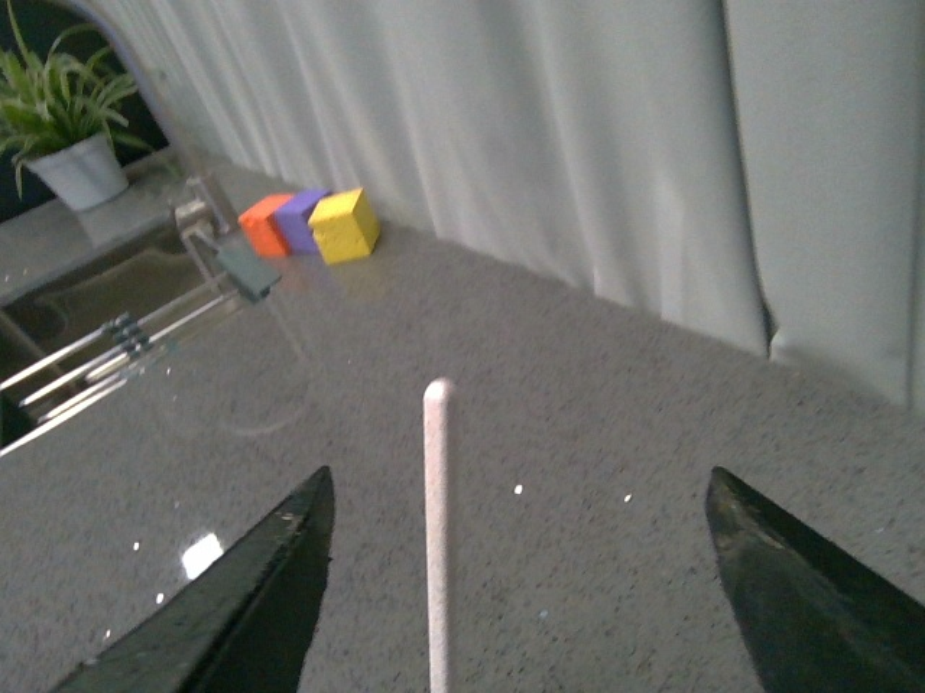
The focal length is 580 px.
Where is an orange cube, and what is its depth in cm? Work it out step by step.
Position in the image: (263, 225)
Endpoints: (263, 256), (266, 197)
Size in pixels = √((266 − 263)² + (256 − 197)²) = 59 px
Real size ≈ 7.6 cm
Depth = focal length × real size ÷ size in pixels = 580 × 7.6 ÷ 59 = 74.7 cm
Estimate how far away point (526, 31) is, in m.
0.406
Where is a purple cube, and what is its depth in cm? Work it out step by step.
Position in the image: (304, 217)
Endpoints: (290, 254), (305, 189)
Size in pixels = √((305 − 290)² + (254 − 189)²) = 67 px
Real size ≈ 8.4 cm
Depth = focal length × real size ÷ size in pixels = 580 × 8.4 ÷ 67 = 72.7 cm
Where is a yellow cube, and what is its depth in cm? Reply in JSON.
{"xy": [344, 228], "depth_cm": 66.0}
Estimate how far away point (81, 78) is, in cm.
109.2
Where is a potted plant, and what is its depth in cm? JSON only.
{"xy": [72, 130], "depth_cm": 110.1}
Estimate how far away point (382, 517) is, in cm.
38.2
